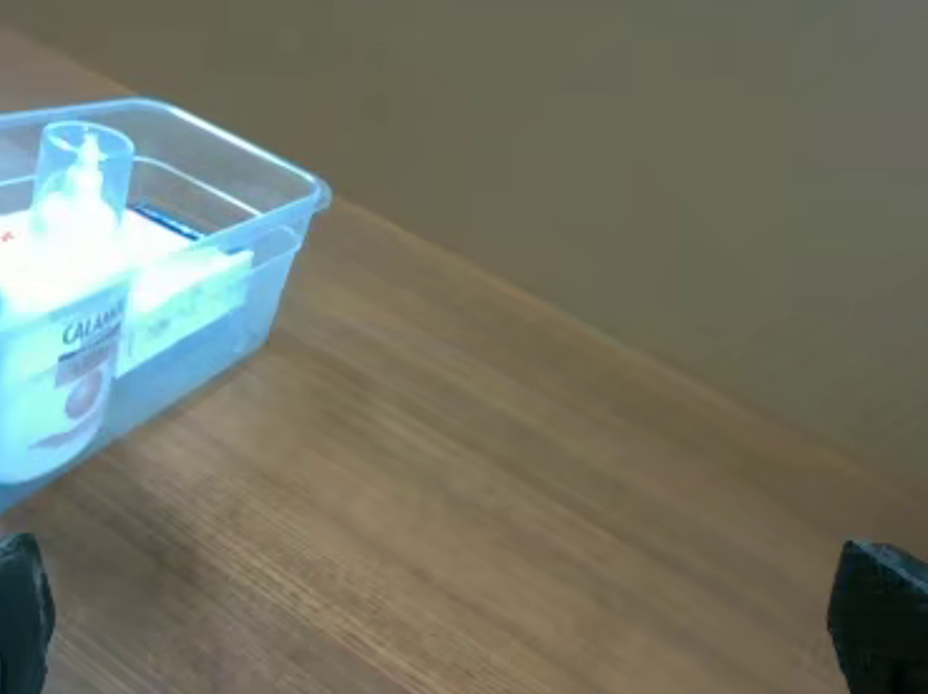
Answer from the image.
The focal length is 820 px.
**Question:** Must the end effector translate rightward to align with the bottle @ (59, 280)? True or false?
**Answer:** False.

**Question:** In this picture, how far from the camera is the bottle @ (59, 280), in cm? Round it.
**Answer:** Approximately 30 centimetres.

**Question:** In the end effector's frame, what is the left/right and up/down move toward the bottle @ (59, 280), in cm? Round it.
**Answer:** 15 centimetres left, 5 centimetres down.

